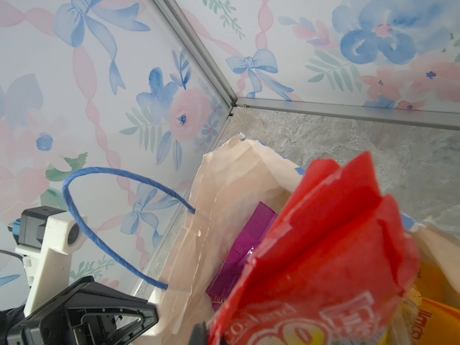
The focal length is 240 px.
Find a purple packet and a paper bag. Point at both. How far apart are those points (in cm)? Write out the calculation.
Purple packet: at (262, 219), depth ≈ 30.7 cm
Paper bag: at (245, 175), depth ≈ 27.2 cm
Offset across the image ≈ 5.5 cm
Depth offset = 30.7 - 27.2 = 3.5 cm
Straight-line distance = sqrt(offset across the image^2 + depth offset^2) = sqrt(5.5^2 + 3.5^2) = 6.5 cm
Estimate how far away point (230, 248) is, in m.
0.301
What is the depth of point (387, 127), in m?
0.438
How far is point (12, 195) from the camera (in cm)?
44.8
